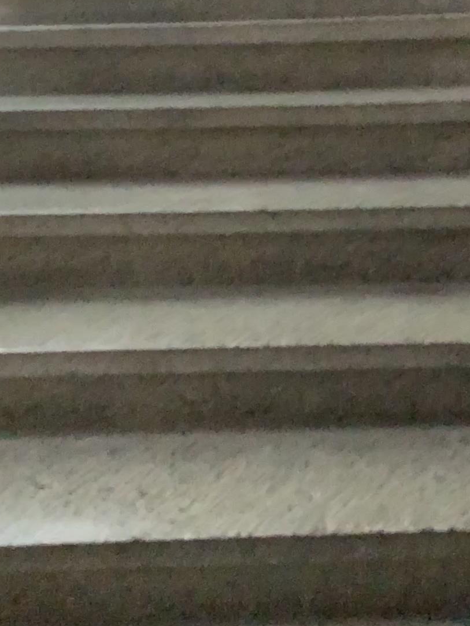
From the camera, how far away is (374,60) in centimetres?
216

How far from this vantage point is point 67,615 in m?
1.31

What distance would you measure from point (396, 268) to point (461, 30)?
734mm

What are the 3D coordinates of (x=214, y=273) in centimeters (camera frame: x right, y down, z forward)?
(-4, -8, 176)

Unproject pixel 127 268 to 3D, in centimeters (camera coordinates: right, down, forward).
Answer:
(-21, -9, 178)

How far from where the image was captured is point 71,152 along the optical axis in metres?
2.02

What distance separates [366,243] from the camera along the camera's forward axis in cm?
171

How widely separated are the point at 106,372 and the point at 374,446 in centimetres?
45

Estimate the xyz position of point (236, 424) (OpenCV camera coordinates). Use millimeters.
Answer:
(2, 187, 1523)

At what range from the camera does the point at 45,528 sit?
4.19ft

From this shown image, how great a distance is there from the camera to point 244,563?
126 centimetres

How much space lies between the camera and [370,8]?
2.32m

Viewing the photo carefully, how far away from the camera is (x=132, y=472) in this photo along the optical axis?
141 centimetres

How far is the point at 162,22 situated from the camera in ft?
7.87

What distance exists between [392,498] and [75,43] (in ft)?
5.02

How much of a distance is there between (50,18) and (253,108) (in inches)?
32.2
